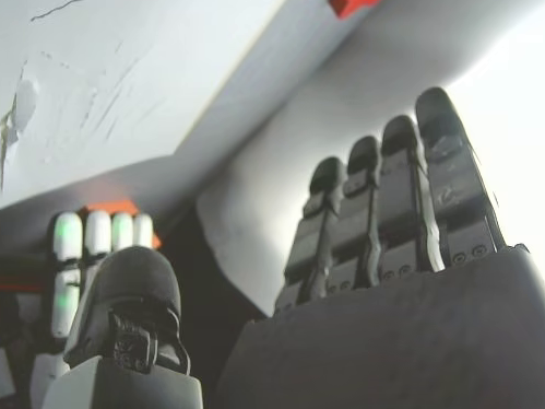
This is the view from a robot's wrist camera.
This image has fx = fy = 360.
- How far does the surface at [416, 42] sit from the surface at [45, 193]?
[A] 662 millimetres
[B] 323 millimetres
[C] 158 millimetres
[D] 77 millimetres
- [B] 323 millimetres
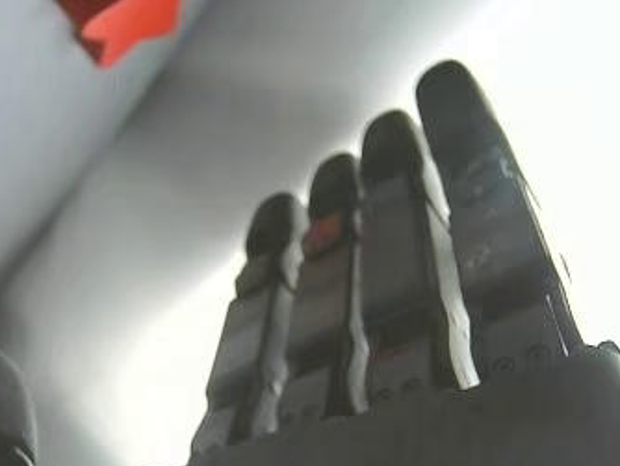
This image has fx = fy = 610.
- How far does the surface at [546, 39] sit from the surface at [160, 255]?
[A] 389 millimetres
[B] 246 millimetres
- [B] 246 millimetres
